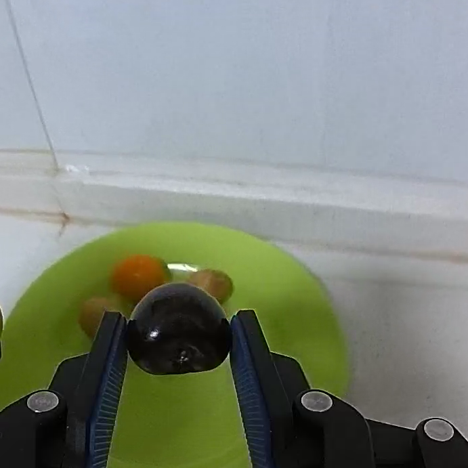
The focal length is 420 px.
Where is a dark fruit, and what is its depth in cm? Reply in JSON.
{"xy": [181, 334], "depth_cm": 10.9}
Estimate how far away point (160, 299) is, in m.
0.12
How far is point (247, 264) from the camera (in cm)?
28.4
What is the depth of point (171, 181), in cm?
31.8
